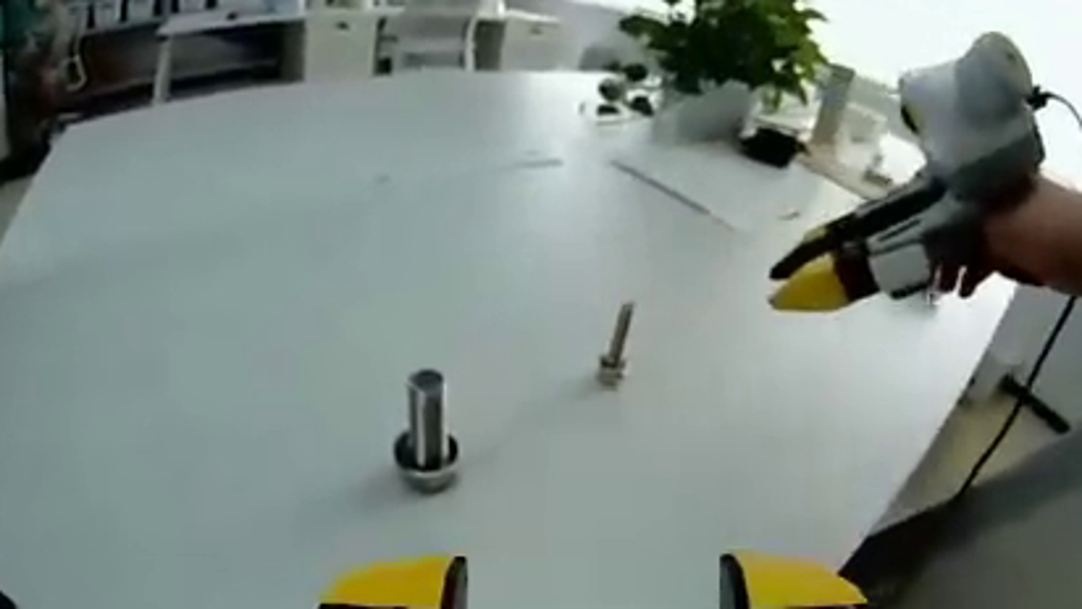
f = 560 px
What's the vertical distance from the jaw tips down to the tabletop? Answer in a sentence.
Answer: The drop is 0.135 m.
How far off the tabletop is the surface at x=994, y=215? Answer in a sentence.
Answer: Its height is 0.197 m.
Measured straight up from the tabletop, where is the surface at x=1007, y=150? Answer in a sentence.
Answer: Its height is 0.233 m.
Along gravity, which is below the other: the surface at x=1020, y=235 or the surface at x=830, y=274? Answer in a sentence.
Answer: It's the surface at x=830, y=274.
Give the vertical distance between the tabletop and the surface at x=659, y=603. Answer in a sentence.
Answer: It's 0.000 m up.
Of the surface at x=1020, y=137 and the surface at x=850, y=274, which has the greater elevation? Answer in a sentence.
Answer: It's the surface at x=1020, y=137.
